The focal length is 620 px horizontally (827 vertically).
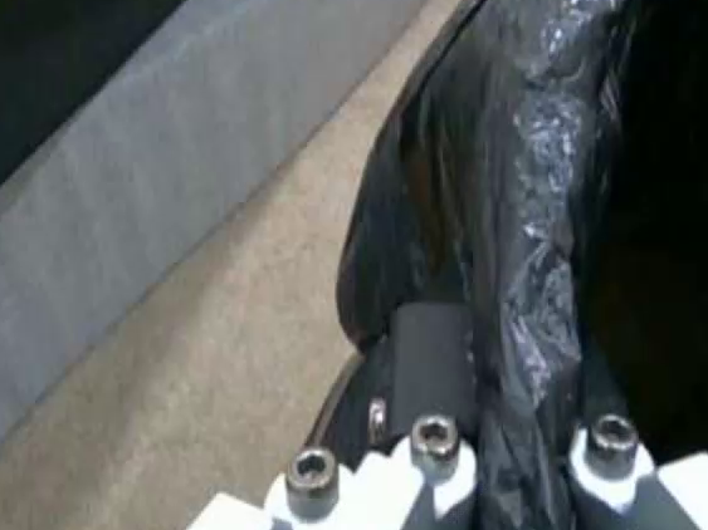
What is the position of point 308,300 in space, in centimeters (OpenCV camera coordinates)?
(-4.2, 2.7, 62.1)

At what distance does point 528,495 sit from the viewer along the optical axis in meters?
0.085

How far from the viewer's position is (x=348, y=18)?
70.7 centimetres

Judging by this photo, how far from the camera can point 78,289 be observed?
1.751 ft

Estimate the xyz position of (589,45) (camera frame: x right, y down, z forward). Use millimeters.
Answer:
(41, -28, 103)

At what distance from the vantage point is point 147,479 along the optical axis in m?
0.519

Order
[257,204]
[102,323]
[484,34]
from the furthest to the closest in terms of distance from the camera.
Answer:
[257,204] > [102,323] > [484,34]

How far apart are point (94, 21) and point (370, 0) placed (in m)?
0.377

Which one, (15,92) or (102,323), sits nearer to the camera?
(15,92)

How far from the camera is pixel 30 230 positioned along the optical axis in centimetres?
47.2

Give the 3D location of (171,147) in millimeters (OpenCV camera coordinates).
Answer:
(-154, -75, 557)

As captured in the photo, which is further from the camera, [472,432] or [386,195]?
[386,195]

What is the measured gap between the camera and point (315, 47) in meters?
0.668

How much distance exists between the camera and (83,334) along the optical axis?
1.835 ft

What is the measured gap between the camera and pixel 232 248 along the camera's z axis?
0.650 meters

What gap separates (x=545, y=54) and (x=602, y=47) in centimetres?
1.1

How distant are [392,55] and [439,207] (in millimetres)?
743

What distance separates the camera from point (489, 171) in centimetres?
10.5

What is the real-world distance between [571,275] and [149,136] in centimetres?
48.5

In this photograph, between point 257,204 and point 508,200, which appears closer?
point 508,200

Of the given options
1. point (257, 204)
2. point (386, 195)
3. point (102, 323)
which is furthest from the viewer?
point (257, 204)

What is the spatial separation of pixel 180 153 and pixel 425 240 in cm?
45.1

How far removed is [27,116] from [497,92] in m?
0.385
